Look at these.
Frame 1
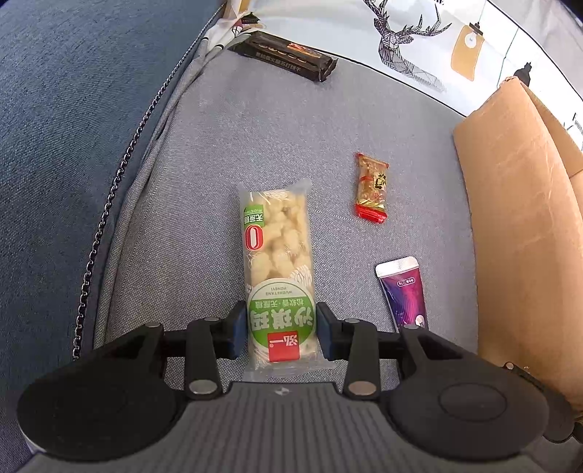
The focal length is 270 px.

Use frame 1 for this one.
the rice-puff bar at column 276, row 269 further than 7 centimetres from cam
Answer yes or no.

Yes.

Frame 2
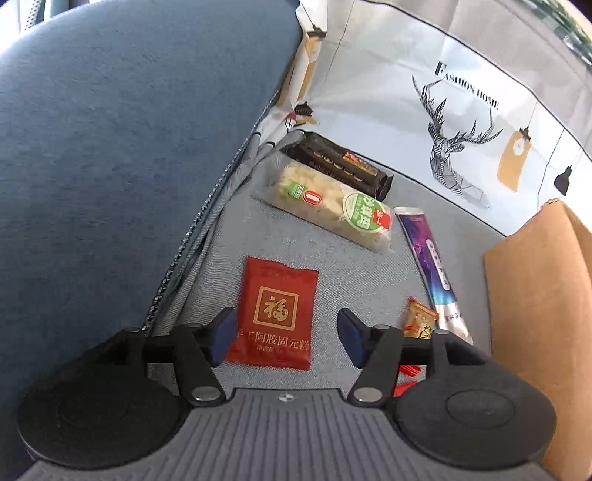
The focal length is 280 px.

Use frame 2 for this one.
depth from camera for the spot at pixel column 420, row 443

4.0 centimetres.

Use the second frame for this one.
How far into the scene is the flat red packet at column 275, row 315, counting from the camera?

18.7 centimetres.

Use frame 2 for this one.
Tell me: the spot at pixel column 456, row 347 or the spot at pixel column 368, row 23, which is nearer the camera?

The spot at pixel column 456, row 347.

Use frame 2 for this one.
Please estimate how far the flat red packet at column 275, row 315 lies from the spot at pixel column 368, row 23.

42.1 centimetres.

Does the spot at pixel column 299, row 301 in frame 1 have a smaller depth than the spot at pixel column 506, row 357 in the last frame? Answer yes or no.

Yes.

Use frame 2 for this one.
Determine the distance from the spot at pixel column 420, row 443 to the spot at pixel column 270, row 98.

31.3 centimetres.

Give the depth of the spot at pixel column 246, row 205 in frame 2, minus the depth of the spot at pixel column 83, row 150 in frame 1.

14.4 centimetres.

